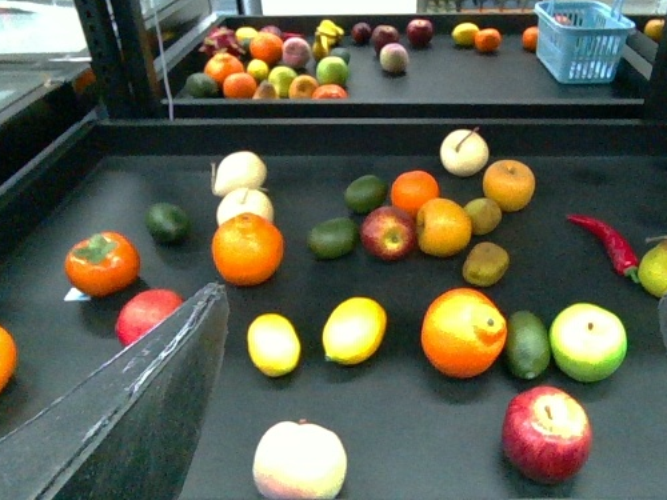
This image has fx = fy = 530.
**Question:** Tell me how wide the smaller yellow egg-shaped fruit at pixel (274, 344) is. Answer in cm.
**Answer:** 6.0 centimetres

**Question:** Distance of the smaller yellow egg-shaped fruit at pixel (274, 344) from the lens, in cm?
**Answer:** 58.7 centimetres

